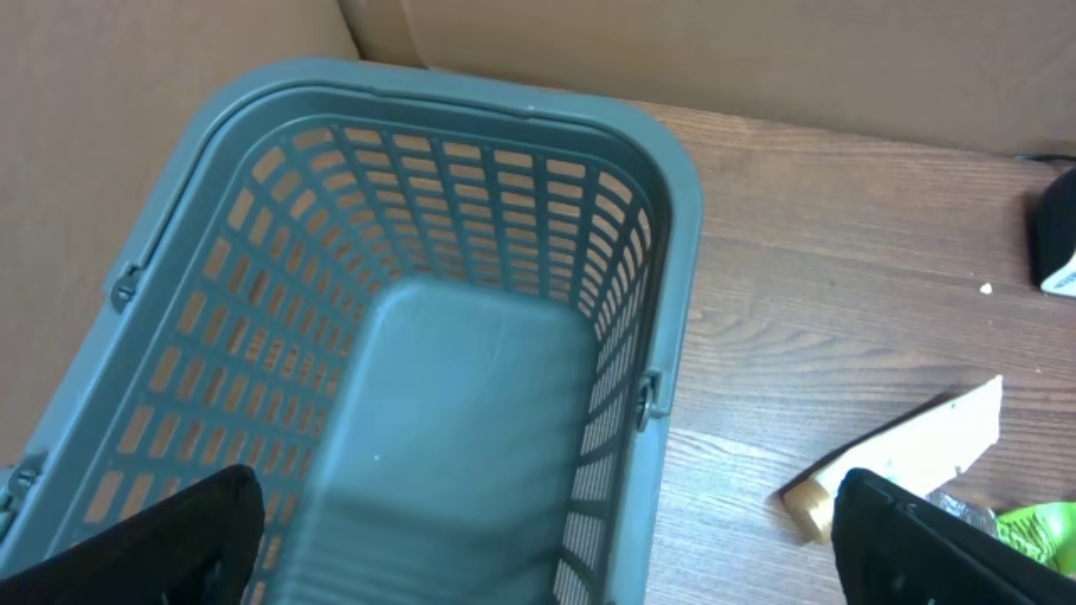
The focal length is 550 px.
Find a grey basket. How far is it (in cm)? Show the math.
Pixel: (654, 185)
Edge pixels: (98, 317), (678, 364)
Apparent size = sqrt((678 - 98)^2 + (364 - 317)^2) = 582 px
Actual size: about 27.4 cm
Depth = focal length * actual size / apparent size = 550 * 27.4 / 582 = 25.9 cm
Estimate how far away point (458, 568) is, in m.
0.462
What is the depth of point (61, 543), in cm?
24.5
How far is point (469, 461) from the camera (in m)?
0.495
